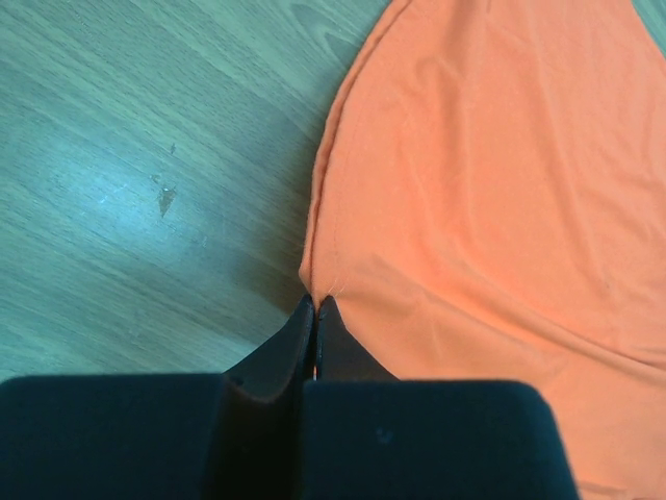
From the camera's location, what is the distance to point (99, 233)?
181 millimetres

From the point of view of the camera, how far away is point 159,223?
7.57 inches

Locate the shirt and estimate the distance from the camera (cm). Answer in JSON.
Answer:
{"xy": [500, 177], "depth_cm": 28.4}

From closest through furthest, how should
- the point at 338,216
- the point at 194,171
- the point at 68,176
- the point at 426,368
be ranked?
the point at 68,176 → the point at 194,171 → the point at 338,216 → the point at 426,368

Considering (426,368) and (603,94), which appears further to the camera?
(603,94)

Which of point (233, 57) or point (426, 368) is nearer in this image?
point (233, 57)

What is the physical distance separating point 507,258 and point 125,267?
0.239m

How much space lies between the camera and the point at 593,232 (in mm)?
333

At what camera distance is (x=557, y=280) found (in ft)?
1.020

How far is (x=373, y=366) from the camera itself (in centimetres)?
8.5

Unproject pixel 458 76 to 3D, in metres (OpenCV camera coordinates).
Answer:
(0.080, -0.116, 0.263)

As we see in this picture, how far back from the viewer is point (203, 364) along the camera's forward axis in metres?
0.200

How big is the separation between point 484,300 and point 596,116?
203mm

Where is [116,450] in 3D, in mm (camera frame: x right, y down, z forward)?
(-16, 15, 30)

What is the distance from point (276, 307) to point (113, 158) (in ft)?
0.345

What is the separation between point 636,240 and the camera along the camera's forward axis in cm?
36.4

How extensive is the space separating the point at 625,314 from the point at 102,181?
40.7 cm

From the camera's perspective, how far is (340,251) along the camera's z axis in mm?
220
